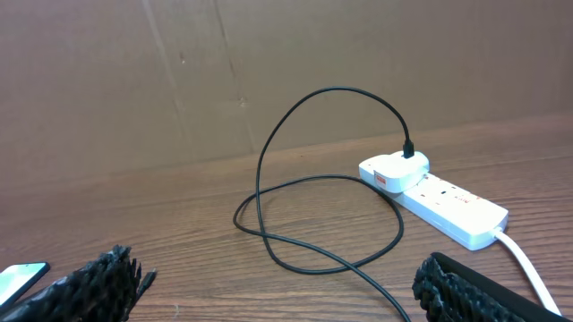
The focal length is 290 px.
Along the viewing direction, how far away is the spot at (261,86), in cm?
59.0 centimeters
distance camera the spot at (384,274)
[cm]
30.1 centimeters
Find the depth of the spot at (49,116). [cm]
67.6 centimeters
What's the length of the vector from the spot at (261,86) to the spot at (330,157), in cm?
20.1 centimeters
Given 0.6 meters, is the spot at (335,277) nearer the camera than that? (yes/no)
yes
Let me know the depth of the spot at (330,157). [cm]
55.9 centimeters
